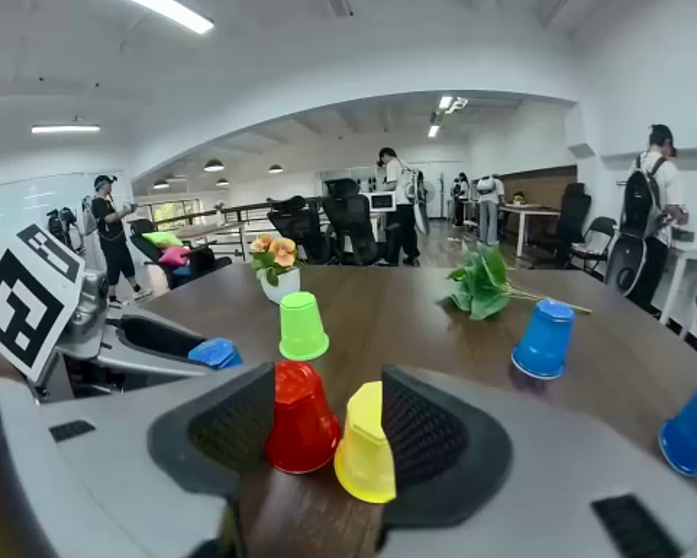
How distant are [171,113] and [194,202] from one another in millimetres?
2201

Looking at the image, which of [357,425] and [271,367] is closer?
[271,367]

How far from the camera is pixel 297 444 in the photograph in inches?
5.85

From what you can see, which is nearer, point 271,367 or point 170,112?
point 271,367

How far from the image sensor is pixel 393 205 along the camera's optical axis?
254.9 cm

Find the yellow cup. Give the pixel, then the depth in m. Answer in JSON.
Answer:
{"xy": [365, 447], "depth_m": 0.120}

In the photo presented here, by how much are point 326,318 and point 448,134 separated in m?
6.00

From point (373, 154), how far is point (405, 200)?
309.9 cm

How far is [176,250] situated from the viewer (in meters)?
1.54

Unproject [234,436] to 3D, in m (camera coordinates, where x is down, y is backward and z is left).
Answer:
(0.058, -0.064, 0.039)

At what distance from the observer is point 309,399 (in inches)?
5.82

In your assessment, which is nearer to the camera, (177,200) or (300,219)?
(300,219)

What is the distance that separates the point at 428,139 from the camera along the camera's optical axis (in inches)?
183.82

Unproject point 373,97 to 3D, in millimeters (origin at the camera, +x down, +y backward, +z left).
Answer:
(-2090, -2068, -331)

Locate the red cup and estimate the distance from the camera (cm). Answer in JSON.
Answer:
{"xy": [299, 421], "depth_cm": 14.5}

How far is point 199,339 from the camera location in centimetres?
19.5

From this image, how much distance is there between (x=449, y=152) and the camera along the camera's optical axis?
470.3 cm

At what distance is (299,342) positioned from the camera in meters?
0.29

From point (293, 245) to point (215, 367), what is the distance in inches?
11.74
